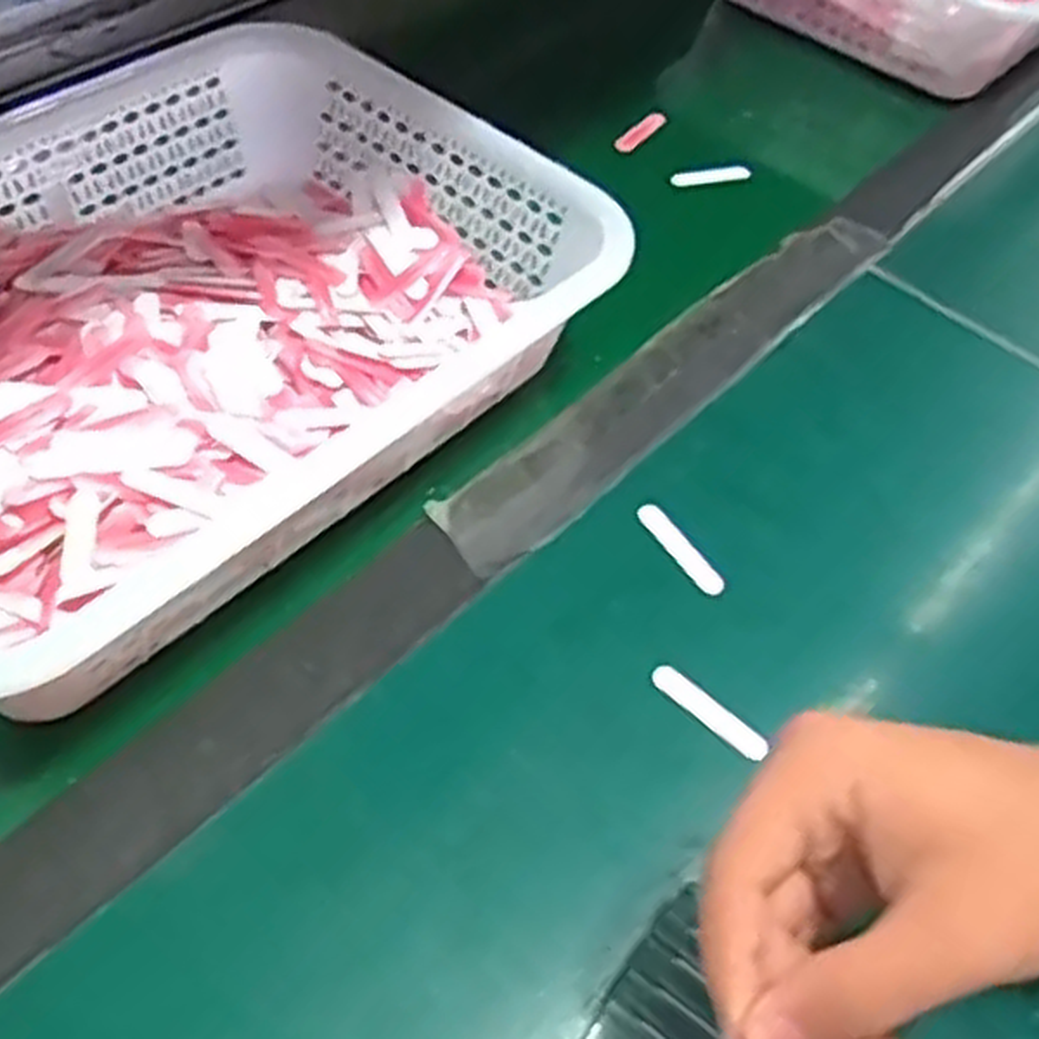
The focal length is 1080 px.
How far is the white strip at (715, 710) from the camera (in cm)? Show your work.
Edge pixels: (654, 669), (765, 756)
True size ≈ 5.5 cm
Size in pixels = √((765 - 654)² + (756 - 669)²) = 141 px
Depth = focal length · true size / size in pixels = 1080 · 5.5 / 141 = 42.1 cm
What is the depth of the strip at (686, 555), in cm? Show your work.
Edge pixels: (642, 505), (721, 595)
True size ≈ 5.2 cm
Size in pixels = √((721 - 642)² + (595 - 505)²) = 120 px
Depth = focal length · true size / size in pixels = 1080 · 5.2 / 120 = 46.8 cm
